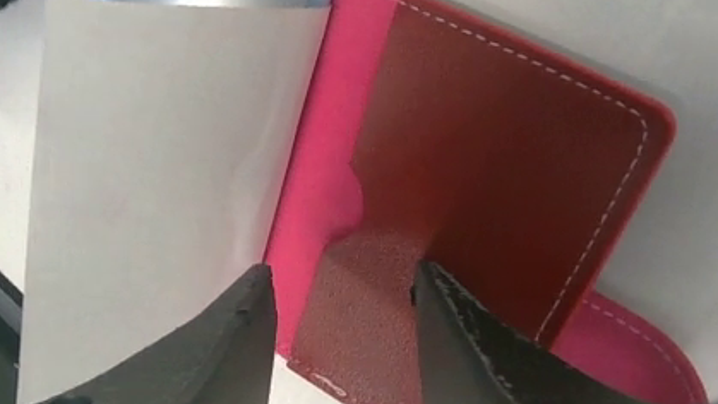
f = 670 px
Input: Which direction, left or right, aligns the end effector with the wallet near (461,148)?
Output: Right, I think.
Input: Depth to the wallet near (461,148), please. In m, please.
Output: Looks like 0.142 m.
